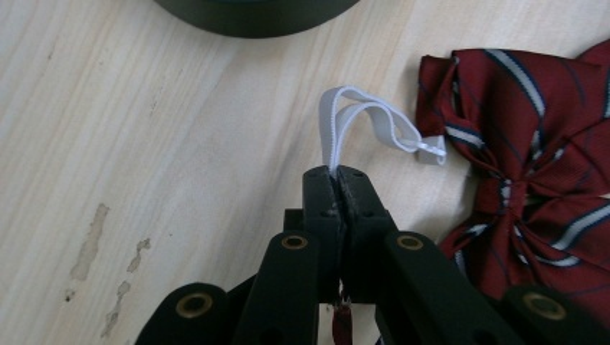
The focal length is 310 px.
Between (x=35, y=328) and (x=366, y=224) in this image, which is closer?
(x=366, y=224)

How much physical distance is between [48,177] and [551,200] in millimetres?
233

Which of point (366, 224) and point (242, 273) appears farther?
point (242, 273)

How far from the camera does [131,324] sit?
150mm

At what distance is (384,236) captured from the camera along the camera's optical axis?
7.6cm

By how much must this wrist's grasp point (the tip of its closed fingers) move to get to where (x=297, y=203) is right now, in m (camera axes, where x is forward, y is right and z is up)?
(0.033, -0.013, -0.007)

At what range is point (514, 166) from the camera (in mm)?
127

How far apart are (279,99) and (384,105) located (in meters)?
0.05

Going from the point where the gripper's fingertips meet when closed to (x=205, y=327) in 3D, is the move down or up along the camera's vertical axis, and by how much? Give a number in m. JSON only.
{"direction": "down", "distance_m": 0.018}

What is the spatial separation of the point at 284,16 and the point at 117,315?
15.9 cm

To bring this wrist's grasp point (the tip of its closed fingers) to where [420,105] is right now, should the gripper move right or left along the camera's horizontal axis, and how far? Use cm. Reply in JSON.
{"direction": "right", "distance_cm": 4.3}

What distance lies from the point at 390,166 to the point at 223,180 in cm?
7.9

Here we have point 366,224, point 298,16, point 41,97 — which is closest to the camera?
point 366,224

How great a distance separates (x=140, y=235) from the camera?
15.0cm

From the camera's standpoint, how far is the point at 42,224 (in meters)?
0.15

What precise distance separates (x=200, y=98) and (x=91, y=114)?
55 millimetres

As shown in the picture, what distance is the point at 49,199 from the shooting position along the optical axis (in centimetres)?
15.2

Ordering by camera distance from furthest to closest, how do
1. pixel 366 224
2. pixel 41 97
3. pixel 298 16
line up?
pixel 41 97 → pixel 298 16 → pixel 366 224

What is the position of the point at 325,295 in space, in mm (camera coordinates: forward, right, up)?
(81, 5, -32)

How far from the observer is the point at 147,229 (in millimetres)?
150

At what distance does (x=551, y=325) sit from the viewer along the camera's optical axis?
5.0 cm

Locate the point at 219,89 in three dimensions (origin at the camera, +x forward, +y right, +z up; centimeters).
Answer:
(14.9, -4.1, 4.0)

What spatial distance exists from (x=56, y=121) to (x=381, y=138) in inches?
6.23

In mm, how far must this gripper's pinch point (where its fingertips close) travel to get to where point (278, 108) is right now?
56

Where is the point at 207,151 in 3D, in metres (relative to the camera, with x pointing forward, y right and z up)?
(0.149, -0.046, 0.010)

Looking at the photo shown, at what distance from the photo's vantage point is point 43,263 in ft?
0.50

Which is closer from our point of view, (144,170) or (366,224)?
(366,224)
